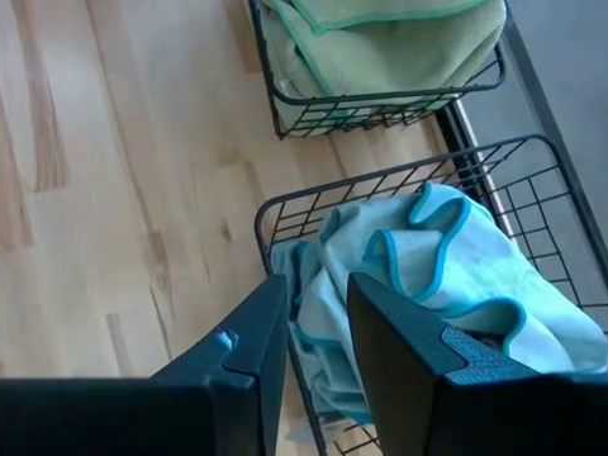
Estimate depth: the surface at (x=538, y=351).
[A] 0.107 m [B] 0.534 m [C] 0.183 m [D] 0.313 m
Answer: [D]
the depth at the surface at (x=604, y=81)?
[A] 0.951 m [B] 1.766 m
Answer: [B]
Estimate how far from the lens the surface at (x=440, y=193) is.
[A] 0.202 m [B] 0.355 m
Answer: [B]
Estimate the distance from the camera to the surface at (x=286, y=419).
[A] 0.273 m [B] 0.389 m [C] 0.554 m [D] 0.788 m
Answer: [B]
